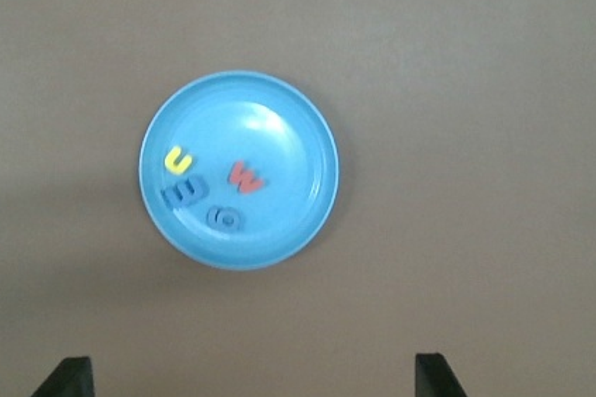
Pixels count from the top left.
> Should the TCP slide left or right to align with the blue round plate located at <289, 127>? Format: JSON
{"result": "right"}
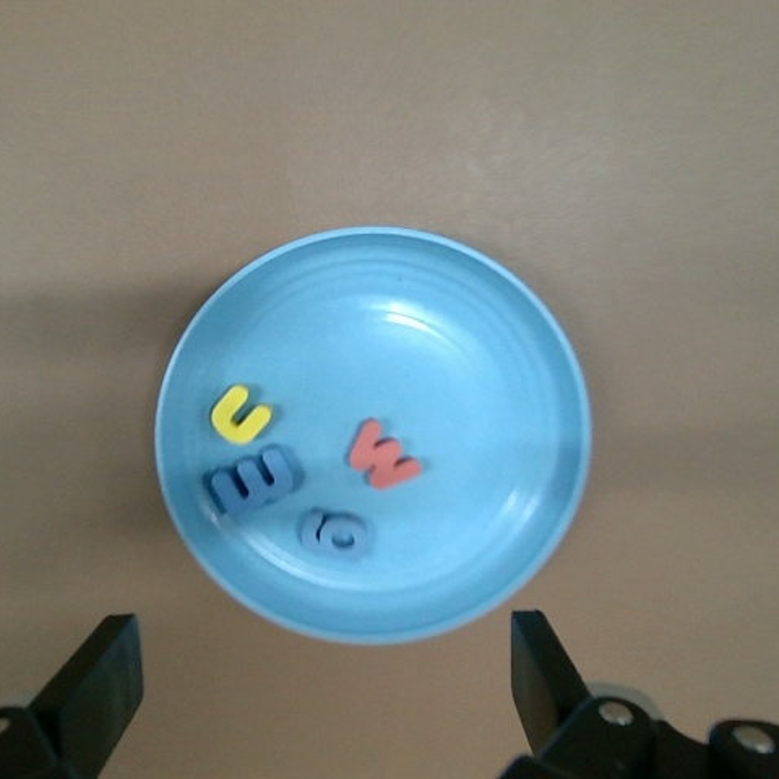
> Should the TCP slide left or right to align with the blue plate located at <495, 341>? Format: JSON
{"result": "right"}
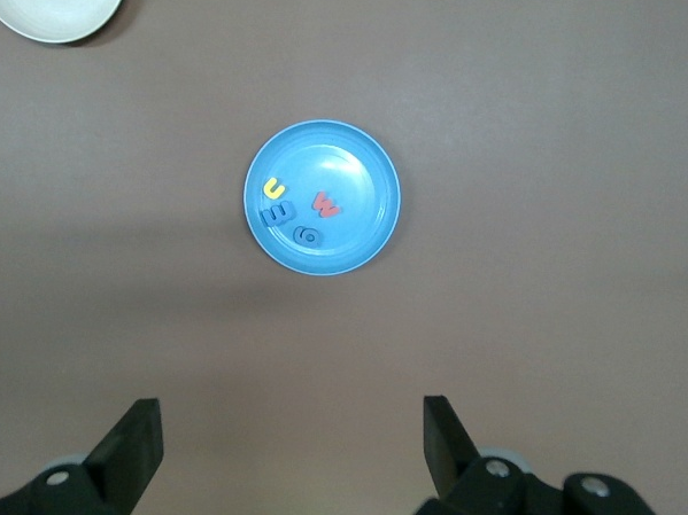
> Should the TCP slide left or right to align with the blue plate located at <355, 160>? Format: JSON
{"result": "right"}
